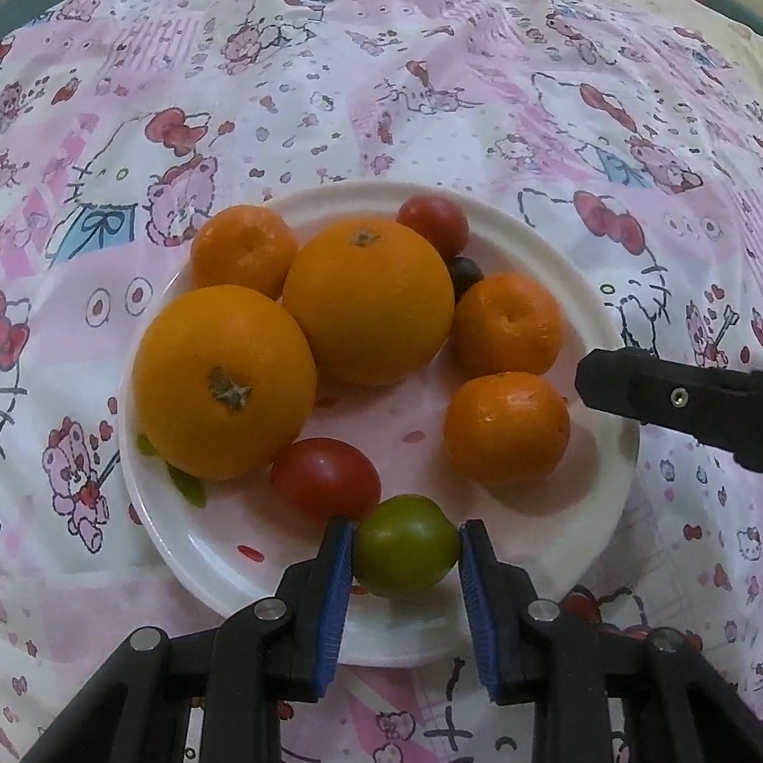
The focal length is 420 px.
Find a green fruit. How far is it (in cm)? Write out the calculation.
Pixel: (407, 545)
Endpoints: (362, 586), (443, 512)
Apparent span = √((443 - 362)² + (586 - 512)²) = 110 px
Physical span ≈ 3.2 cm
Depth = focal length · physical span / apparent span = 420 · 3.2 / 110 = 12.2 cm
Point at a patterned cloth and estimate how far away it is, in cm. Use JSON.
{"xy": [453, 82], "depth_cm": 22.8}
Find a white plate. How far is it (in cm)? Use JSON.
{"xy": [232, 548], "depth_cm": 12.8}
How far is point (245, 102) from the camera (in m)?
0.19
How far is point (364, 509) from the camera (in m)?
0.13
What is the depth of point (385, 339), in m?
0.14
